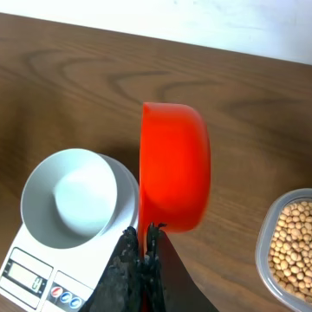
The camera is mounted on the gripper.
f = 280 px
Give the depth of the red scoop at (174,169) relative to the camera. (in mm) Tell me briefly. The depth of the red scoop at (174,169) is 102 millimeters.
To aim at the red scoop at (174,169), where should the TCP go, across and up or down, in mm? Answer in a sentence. For the TCP to aim directly at the red scoop at (174,169), the required in-plane correction is 14 millimeters right and 24 millimeters up.
